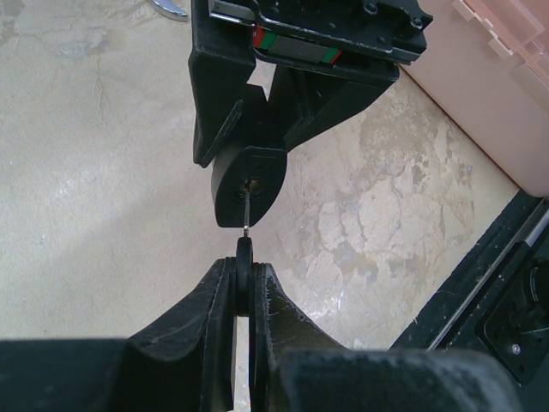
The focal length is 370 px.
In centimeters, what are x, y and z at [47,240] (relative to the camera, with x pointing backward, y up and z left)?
(-24.9, -2.4, 15.7)

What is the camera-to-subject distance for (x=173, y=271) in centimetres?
27.3

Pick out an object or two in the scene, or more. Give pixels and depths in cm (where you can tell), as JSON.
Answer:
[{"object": "padlock", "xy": [249, 176], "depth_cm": 16.2}, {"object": "key", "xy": [244, 244]}]

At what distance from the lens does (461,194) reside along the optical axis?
40.0 cm

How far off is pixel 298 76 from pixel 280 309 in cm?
10.5

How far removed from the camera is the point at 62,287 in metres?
0.245

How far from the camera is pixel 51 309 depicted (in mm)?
239

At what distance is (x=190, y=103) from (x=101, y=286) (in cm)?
16.4

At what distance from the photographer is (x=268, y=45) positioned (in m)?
0.118

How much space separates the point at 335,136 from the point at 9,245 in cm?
28.1

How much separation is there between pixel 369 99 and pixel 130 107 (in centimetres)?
21.5

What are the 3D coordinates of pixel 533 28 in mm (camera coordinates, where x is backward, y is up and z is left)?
(-297, 141, -206)

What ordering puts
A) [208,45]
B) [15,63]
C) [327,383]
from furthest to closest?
[15,63] → [208,45] → [327,383]

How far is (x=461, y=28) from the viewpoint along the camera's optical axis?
1.090ft

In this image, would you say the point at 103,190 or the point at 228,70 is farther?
the point at 103,190

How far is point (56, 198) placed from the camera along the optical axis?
258mm

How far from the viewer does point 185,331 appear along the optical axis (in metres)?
0.077

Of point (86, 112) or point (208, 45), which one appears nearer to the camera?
point (208, 45)
